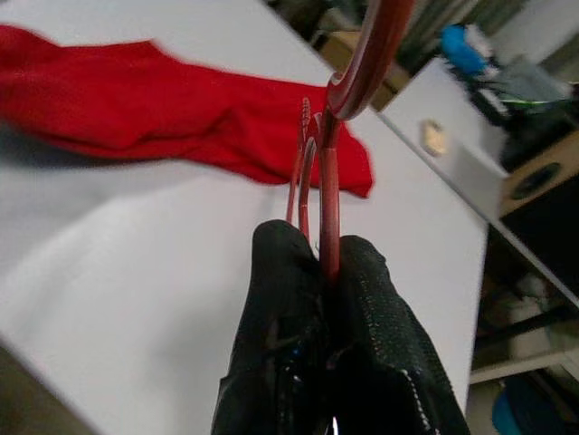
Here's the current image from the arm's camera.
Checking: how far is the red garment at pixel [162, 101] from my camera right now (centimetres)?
approx. 37.0 cm
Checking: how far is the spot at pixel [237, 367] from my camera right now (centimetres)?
approx. 6.0 cm
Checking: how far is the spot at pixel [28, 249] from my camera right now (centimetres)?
approx. 28.0 cm
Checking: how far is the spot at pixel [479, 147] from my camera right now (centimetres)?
approx. 95.5 cm
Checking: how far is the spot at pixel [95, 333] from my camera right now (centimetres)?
approx. 27.7 cm
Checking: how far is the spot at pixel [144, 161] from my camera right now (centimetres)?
approx. 37.8 cm
